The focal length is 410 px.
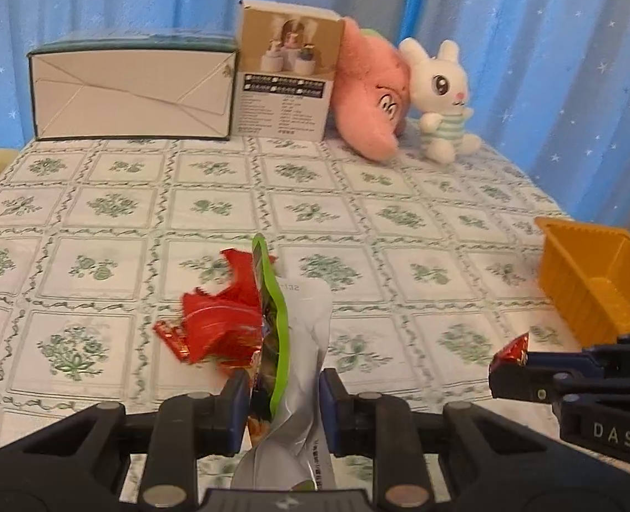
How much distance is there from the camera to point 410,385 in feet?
0.93

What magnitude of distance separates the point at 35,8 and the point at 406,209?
91.6cm

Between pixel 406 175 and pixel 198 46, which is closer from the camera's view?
pixel 198 46

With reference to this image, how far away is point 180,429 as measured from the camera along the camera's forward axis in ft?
0.26

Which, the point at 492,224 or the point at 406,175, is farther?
the point at 406,175

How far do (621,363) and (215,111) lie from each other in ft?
1.65

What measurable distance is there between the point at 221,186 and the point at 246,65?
184 millimetres

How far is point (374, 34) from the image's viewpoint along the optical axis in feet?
1.89

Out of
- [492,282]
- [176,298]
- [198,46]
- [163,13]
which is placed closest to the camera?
[176,298]

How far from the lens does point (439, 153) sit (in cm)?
58.5

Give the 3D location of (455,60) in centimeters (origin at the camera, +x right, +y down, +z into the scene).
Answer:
(22.7, -31.2, 58.2)

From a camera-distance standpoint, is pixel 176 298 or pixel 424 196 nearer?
pixel 176 298

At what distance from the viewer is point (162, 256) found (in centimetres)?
33.5

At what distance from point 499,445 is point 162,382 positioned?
220 millimetres

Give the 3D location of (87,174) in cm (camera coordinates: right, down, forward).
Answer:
(-25.3, -9.5, 41.0)

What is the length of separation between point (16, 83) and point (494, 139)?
118.0 centimetres

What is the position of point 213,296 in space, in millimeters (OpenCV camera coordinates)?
(-73, 29, 291)

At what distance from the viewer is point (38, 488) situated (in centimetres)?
5.0

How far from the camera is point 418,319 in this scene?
0.34 m

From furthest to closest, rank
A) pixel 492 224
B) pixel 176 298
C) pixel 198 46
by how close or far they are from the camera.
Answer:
pixel 492 224 → pixel 198 46 → pixel 176 298

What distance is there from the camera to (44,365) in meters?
0.23

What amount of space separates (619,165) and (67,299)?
1224 mm

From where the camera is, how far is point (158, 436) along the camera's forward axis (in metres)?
0.07
